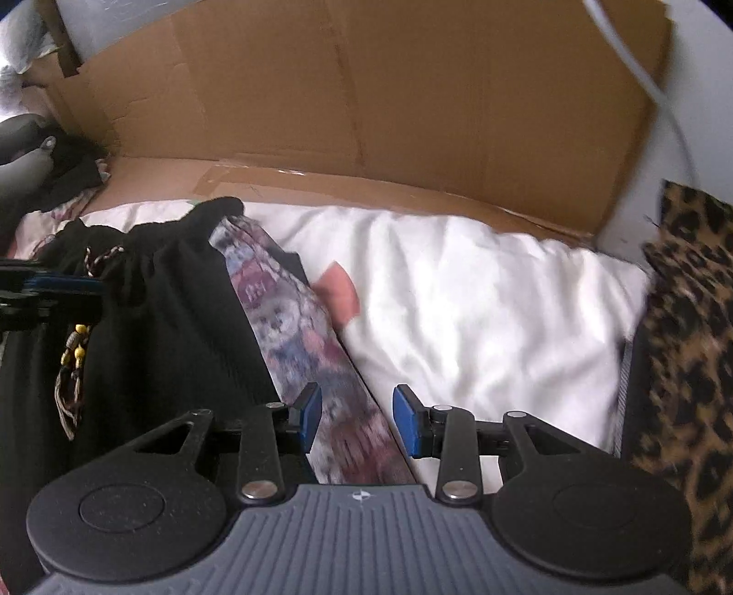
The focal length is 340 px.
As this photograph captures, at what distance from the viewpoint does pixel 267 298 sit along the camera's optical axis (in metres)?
0.220

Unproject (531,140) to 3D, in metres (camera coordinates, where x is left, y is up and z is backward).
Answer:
(-0.123, 0.123, -0.204)

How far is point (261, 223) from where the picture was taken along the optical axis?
0.980 feet

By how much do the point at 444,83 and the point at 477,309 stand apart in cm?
16.2

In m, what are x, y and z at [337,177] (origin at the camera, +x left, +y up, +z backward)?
(0.026, 0.137, -0.338)

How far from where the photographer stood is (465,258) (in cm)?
23.2

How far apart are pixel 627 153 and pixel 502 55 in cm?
10.9

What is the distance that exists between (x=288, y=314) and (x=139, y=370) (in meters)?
0.128

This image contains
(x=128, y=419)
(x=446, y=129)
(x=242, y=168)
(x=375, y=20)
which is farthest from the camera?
(x=242, y=168)

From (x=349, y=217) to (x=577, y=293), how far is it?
0.624ft

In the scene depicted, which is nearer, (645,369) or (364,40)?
(645,369)

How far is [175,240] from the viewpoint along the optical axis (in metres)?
0.267

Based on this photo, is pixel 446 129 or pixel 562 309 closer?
pixel 562 309

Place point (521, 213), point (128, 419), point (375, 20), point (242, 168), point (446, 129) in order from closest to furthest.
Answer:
1. point (375, 20)
2. point (128, 419)
3. point (446, 129)
4. point (521, 213)
5. point (242, 168)

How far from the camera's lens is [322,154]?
0.322m

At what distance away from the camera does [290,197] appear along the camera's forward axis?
1.101ft

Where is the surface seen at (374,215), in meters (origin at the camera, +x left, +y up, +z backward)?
(-0.010, 0.078, -0.277)

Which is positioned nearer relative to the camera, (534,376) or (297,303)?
(534,376)

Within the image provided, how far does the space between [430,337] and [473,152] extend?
15.3 centimetres

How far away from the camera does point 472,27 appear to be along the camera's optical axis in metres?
0.150

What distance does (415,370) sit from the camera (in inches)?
8.07

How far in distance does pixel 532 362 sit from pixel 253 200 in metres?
0.311

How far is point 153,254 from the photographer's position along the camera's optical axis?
0.871 feet
